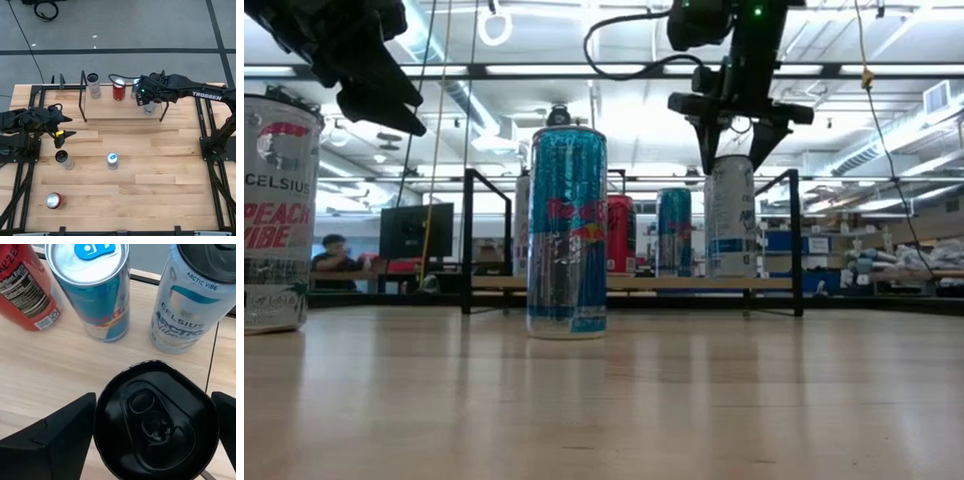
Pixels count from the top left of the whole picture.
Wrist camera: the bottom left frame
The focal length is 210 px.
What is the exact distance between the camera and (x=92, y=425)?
3.83 inches

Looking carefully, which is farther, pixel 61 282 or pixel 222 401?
pixel 61 282

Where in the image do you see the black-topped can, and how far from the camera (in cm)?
(154, 417), 9.0 cm

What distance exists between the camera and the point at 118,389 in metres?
0.097

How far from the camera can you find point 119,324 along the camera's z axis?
0.702 ft

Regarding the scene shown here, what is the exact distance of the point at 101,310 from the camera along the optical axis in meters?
0.165

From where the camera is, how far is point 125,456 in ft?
0.294

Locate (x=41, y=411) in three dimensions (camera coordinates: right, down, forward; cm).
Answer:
(-8.8, 5.8, 25.2)

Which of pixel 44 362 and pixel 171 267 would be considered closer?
pixel 171 267

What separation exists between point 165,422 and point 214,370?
23.0cm

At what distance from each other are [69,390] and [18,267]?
0.138 meters

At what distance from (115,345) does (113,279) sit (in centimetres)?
13.3

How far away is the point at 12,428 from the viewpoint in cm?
29.5

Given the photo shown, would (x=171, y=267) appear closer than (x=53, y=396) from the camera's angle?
Yes

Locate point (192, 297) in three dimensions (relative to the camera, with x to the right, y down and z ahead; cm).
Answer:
(4.4, -3.7, 12.0)

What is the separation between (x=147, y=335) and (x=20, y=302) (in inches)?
5.60

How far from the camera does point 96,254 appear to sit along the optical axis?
134 millimetres

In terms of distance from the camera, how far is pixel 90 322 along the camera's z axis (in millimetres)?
192
